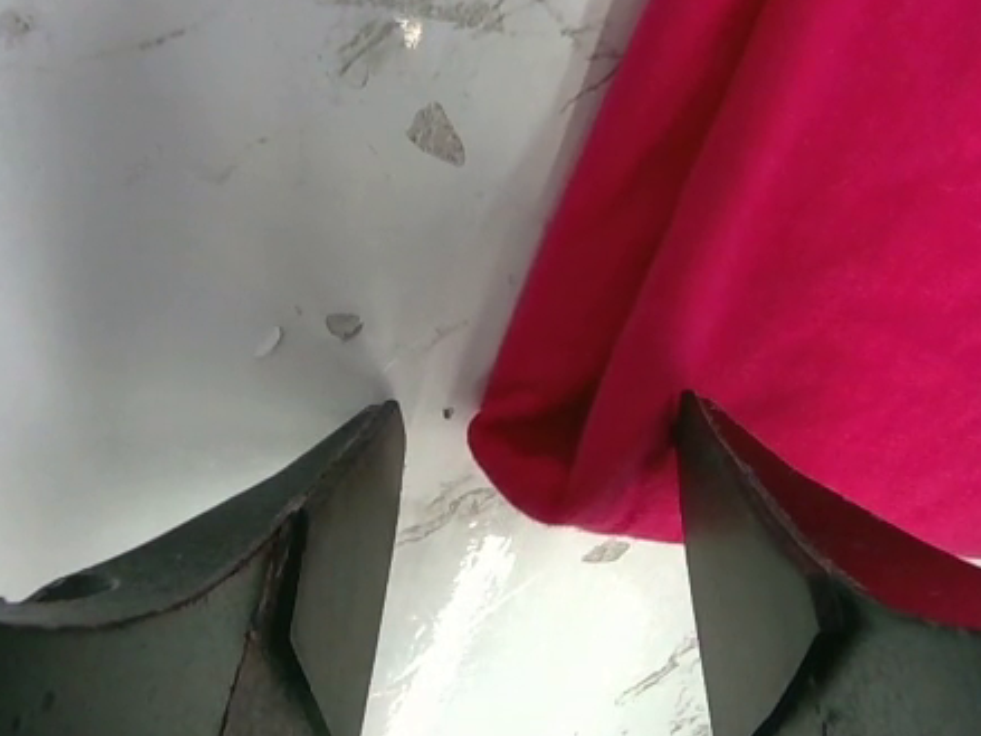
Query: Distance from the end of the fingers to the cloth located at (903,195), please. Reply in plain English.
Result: Roughly 7.3 centimeters.
